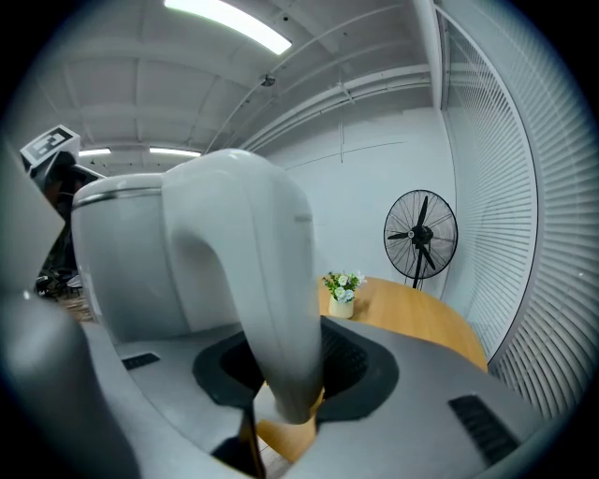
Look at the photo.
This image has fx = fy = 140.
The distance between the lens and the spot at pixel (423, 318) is 0.42 m.
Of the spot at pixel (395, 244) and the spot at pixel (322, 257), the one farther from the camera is the spot at pixel (322, 257).
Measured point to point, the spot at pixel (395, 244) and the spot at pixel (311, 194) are 1.48 m apart.
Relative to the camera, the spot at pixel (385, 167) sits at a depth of 1.44 m.
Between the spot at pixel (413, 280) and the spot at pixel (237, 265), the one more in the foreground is the spot at pixel (237, 265).
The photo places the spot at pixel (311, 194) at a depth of 2.22 m.
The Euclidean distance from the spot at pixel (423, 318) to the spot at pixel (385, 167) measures 1.66 m.
